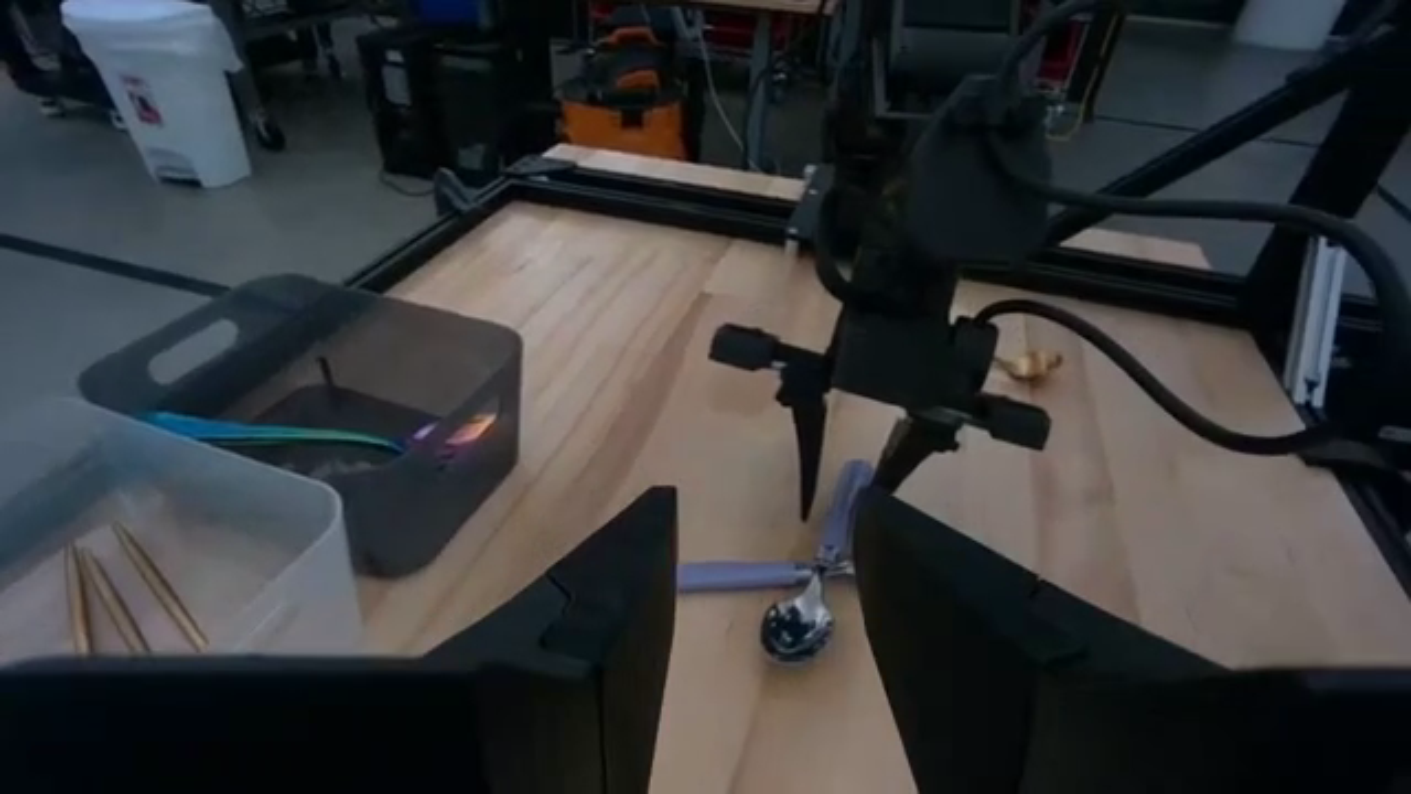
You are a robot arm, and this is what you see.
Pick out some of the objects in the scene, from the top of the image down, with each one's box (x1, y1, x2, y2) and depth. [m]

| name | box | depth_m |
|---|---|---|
| white trash bin | [62, 0, 251, 187] | 2.507 |
| orange tool bag | [560, 26, 688, 161] | 2.513 |
| black case | [79, 276, 523, 576] | 0.472 |
| clear plastic bin | [0, 399, 362, 664] | 0.370 |
| gold chopstick | [112, 521, 207, 653] | 0.365 |
| gold metal object | [64, 545, 93, 655] | 0.355 |
| gold metal object | [79, 549, 150, 655] | 0.351 |

